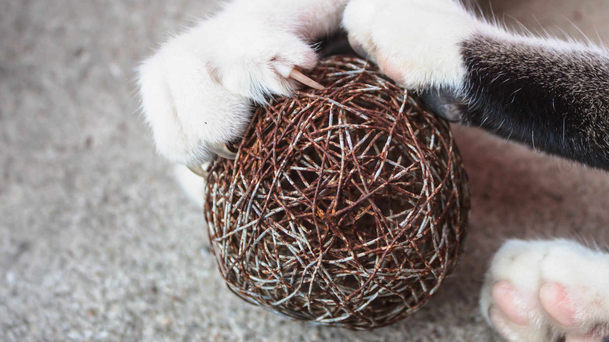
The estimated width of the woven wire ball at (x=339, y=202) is 0.073 m.
